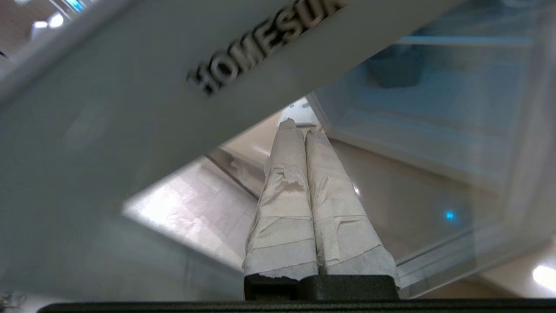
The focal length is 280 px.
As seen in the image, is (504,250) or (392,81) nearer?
(504,250)

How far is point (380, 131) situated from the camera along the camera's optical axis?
20.16 inches

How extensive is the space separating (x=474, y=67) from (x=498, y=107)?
3.85 inches

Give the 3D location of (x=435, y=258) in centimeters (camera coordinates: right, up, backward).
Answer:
(23.1, -14.8, -41.6)

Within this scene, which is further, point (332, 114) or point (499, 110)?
point (332, 114)

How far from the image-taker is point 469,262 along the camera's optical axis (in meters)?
0.387

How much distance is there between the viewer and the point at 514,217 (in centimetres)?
35.1

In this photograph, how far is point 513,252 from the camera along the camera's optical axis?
1.198ft

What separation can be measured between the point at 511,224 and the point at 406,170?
167 mm

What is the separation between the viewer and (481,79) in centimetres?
46.3

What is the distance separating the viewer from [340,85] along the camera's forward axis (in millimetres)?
565

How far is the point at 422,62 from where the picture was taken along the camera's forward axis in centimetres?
51.9

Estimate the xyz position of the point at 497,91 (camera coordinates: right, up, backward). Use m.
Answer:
(0.341, 0.105, -0.438)

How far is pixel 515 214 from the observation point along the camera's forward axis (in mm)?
343

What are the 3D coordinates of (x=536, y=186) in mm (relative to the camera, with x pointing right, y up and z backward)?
(245, -26, -268)

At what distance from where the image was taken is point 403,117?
502 mm

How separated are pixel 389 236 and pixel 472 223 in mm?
120

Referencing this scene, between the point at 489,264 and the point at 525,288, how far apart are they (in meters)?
0.041

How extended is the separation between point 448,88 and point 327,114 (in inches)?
8.35

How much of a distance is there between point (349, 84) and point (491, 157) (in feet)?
0.887
